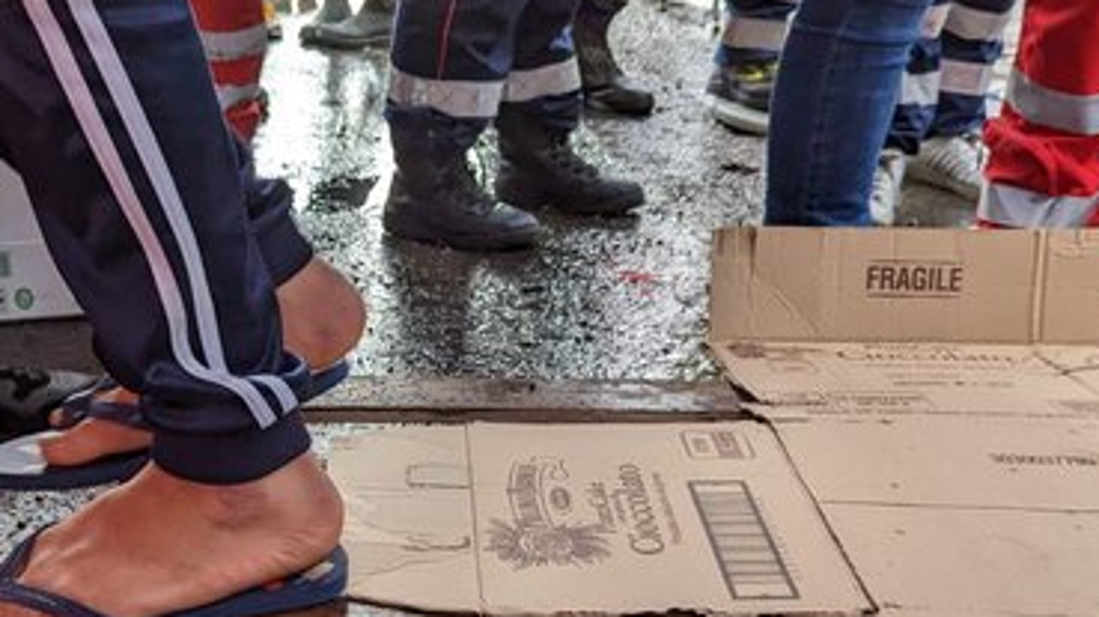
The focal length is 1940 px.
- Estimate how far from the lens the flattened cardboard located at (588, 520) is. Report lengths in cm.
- I'd say 144 centimeters.
